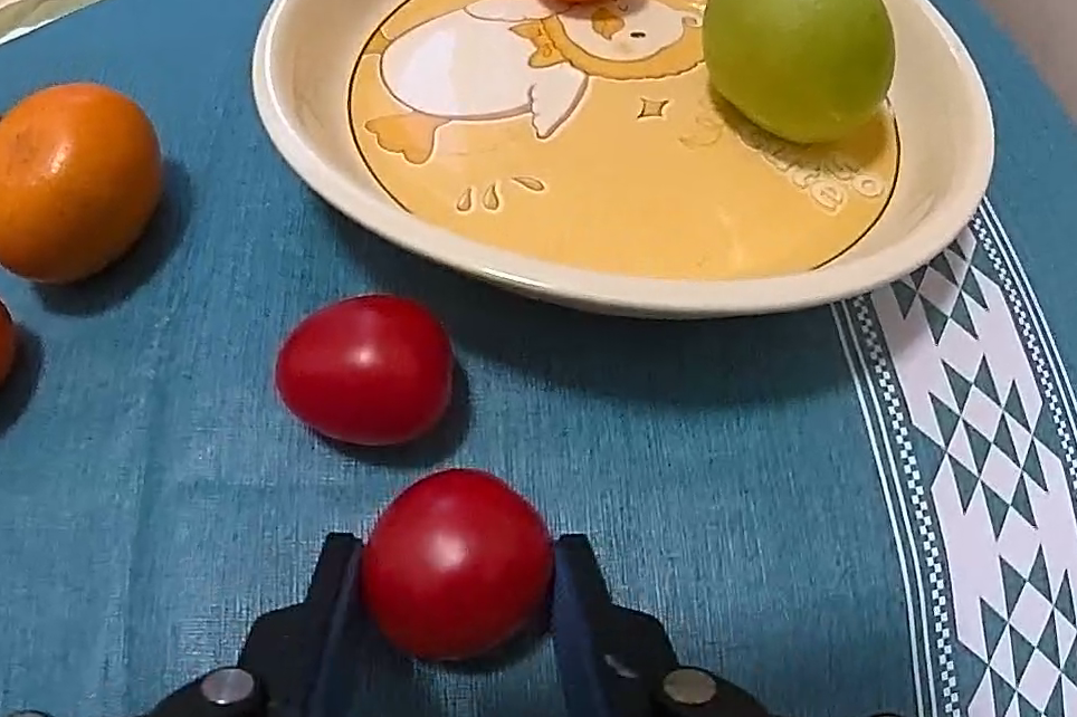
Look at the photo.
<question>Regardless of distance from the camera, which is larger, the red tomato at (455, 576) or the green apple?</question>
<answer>green apple</answer>
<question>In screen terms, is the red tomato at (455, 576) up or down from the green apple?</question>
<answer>down</answer>
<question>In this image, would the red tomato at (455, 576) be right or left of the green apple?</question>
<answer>left</answer>
